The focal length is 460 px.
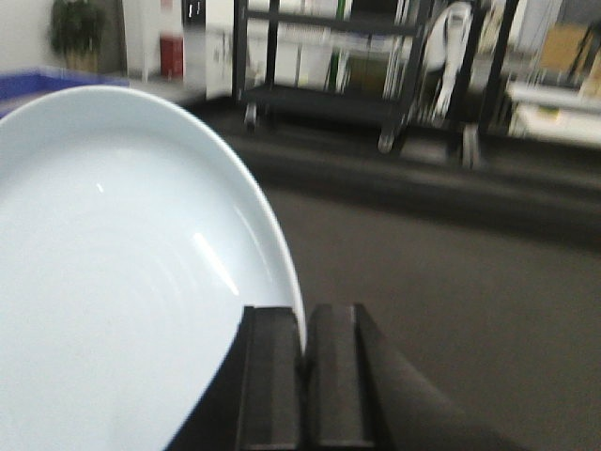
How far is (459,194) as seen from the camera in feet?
3.231

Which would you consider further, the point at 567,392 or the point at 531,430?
the point at 567,392

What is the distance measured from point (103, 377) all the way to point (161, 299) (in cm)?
3.6

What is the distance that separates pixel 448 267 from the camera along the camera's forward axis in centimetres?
83.1

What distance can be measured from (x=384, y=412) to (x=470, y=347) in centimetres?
62.1

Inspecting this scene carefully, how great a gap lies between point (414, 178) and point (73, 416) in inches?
35.94

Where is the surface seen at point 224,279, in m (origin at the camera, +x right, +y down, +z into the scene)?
(-0.027, 0.025, 0.168)

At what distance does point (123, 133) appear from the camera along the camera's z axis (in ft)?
0.599

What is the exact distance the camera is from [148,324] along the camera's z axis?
17.3 centimetres

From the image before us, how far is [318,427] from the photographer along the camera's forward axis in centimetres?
8.3

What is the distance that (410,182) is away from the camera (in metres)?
1.010

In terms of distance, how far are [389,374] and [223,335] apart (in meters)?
0.092

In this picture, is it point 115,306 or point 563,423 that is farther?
point 563,423

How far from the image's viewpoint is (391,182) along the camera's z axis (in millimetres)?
1025

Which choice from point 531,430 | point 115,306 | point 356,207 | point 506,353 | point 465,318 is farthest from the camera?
point 356,207

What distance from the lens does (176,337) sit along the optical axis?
0.556 feet

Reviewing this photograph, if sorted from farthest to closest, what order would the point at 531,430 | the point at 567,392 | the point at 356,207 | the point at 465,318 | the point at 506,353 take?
the point at 356,207 > the point at 465,318 > the point at 506,353 > the point at 567,392 > the point at 531,430

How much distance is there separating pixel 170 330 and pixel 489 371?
1.780 ft

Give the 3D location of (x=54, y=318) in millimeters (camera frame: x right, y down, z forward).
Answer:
(-95, 42, 181)

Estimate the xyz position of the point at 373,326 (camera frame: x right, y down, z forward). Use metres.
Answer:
(0.017, 0.027, 0.108)

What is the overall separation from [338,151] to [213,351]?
40.98 inches

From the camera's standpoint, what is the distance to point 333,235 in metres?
0.903

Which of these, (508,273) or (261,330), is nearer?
(261,330)
